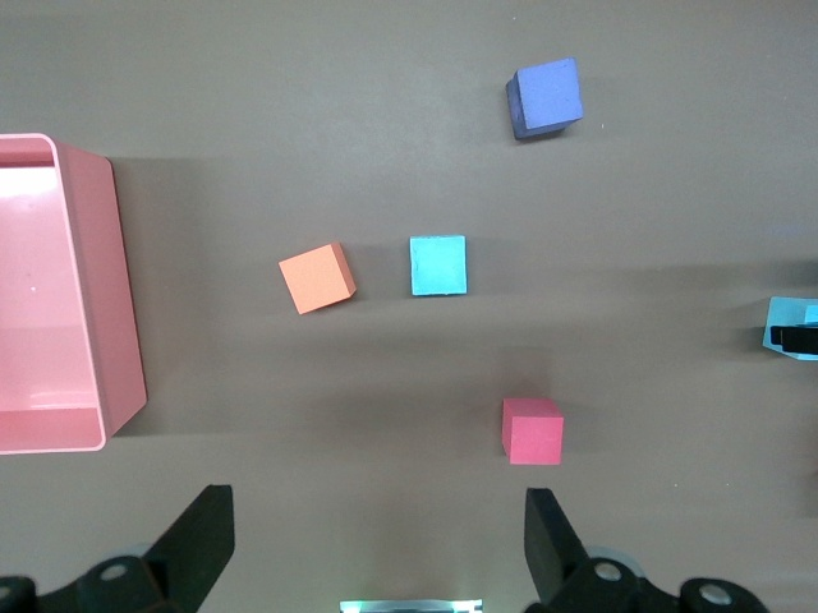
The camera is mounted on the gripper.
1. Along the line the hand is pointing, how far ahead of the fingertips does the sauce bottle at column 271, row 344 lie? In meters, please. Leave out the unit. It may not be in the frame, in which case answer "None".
None
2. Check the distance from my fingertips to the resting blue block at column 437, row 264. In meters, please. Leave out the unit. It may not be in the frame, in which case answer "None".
0.384
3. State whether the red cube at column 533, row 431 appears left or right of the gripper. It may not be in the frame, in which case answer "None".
right
